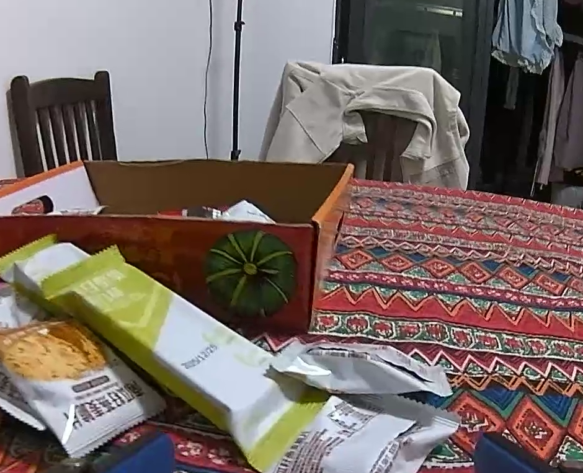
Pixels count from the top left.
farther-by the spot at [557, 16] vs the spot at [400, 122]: 4 feet
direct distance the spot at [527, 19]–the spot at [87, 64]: 7 feet
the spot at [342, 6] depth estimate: 6 feet
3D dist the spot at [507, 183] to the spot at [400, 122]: 8 feet
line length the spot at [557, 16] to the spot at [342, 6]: 5 feet
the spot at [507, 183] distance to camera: 10 feet
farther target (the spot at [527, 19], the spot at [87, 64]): the spot at [527, 19]
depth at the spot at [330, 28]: 6 feet
